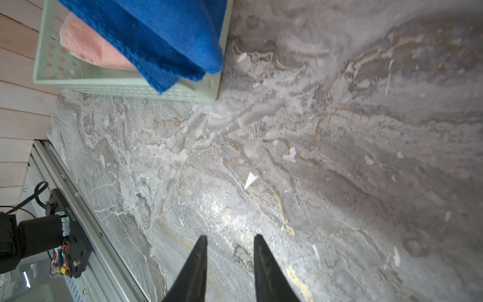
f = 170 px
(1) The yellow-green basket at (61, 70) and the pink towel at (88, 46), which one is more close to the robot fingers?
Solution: the pink towel
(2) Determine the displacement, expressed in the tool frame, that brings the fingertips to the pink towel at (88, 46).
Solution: left by 8.9 inches / up by 4.0 inches / forward by 9.9 inches
